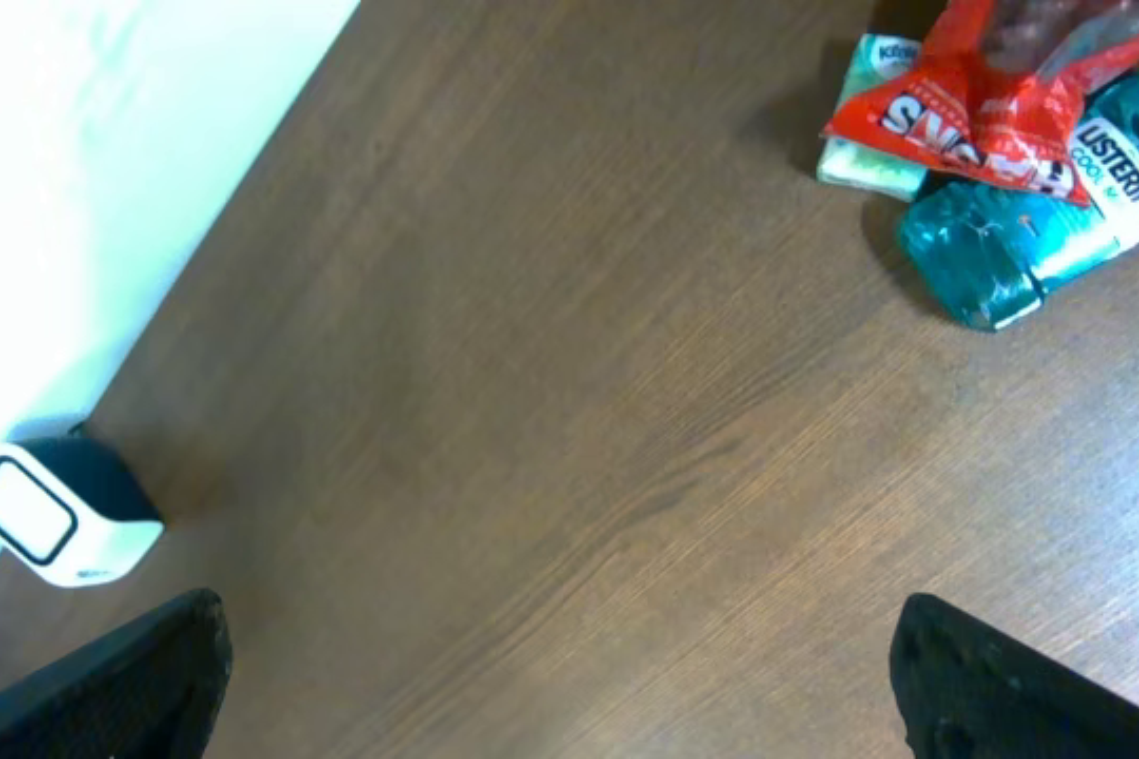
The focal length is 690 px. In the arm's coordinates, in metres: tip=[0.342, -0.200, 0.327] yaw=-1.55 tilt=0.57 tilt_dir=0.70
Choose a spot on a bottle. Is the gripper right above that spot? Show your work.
Bottle: at (1000, 243)
Going straight down, the gripper lands at: (769, 437)
Offset right in the picture ≈ 0.111 m
Offset up in the picture ≈ 0.102 m
Picture right, in the arm's axes = (cos(yaw), sin(yaw)) = (cos(-1.55), sin(-1.55)) = (0.021, -1.000)
Picture up, in the arm's axes = (-sin(yaw), cos(yaw)) = (1.000, 0.021)
Move = offset right * picture right + offset up * picture up = 0.111 * (0.021, -1.000) + 0.102 * (1.000, 0.021) = (0.104, -0.109) m
Goal = tip + move = (0.342, -0.200) + (0.104, -0.109) = (0.446, -0.309) m
Length of the move = sqrt(0.104^2 + (-0.109)^2) = 0.151 m
Lined up (within 0.02 m)? 0.151 >= 0.02, so no
